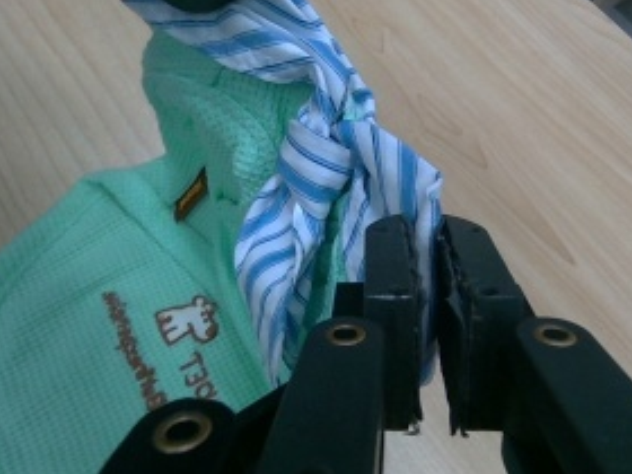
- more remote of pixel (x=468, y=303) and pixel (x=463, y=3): pixel (x=463, y=3)
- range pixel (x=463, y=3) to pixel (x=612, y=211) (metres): 0.176
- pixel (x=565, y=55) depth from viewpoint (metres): 0.317
